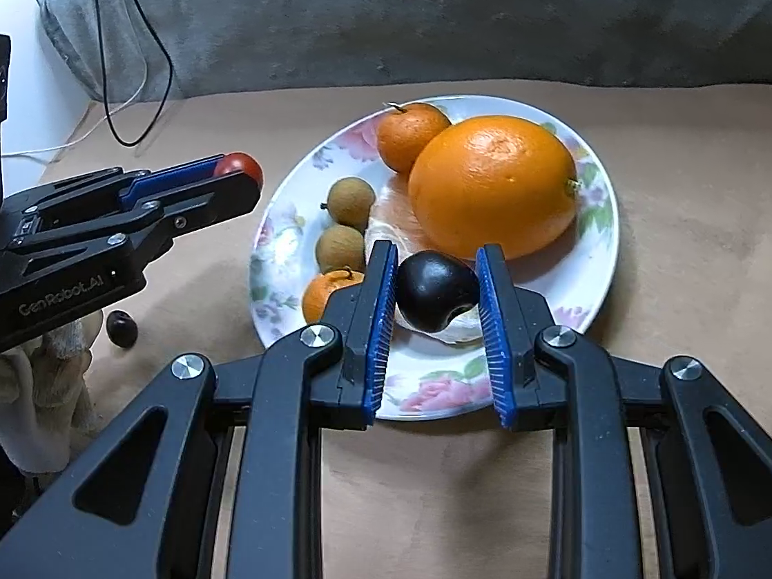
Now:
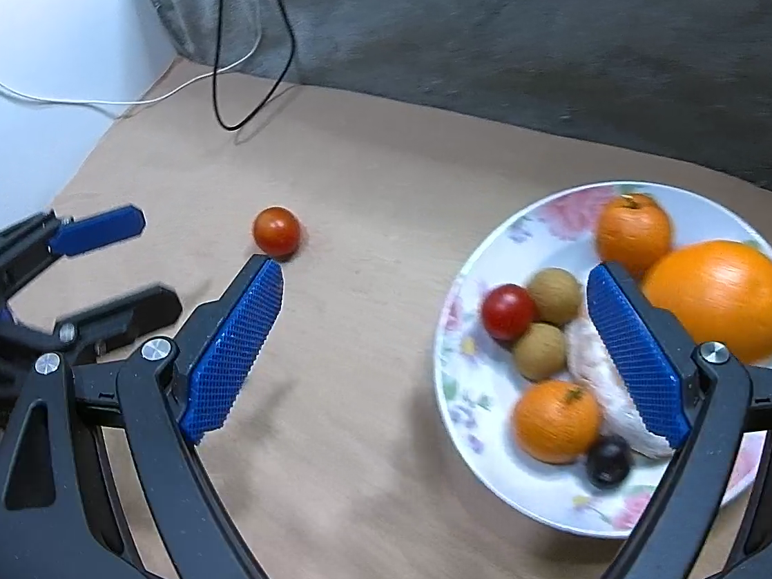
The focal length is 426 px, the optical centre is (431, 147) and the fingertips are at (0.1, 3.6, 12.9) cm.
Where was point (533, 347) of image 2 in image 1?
[325, 245]
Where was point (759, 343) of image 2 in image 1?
[516, 202]
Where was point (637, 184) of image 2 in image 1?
[427, 99]
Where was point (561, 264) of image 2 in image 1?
[353, 176]
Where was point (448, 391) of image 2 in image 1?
[257, 293]
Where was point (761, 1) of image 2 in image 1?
out of view
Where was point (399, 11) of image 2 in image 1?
[230, 13]
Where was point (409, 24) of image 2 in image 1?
[240, 21]
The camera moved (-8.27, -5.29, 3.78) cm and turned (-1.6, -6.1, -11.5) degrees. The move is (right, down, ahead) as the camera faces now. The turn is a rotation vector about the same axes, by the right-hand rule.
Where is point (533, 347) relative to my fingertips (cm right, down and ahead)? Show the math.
Match in image 1: (325, 245)
Lens distortion: too large to triangulate
Depth ~ 17.0 cm
Right of the camera ~ 4.5 cm
Down from the camera ~ 8.9 cm
From the fingertips = (right, down, depth) - fingertips = (4.5, 8.9, 17.0) - (0.1, 3.6, 12.9) = (4.4, 5.3, 4.1) cm
Would the fingertips close on that exact spot? no
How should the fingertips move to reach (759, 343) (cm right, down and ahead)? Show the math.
Match in image 1: (516, 202)
Lens distortion: too large to triangulate
Depth ~ 11.5 cm
Right of the camera ~ 12.8 cm
Down from the camera ~ 7.6 cm
From the fingertips = (right, down, depth) - fingertips = (12.8, 7.6, 11.5) - (0.1, 3.6, 12.9) = (12.7, 4.0, -1.4) cm
Would the fingertips close on that exact spot? no
